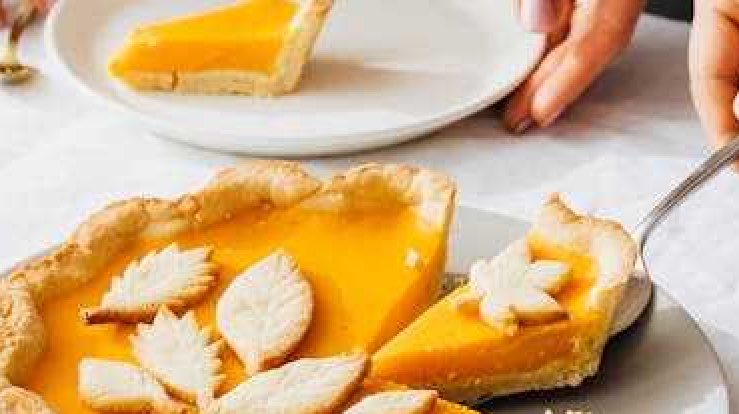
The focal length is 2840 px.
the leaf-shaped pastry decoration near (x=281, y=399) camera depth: 0.989 m.
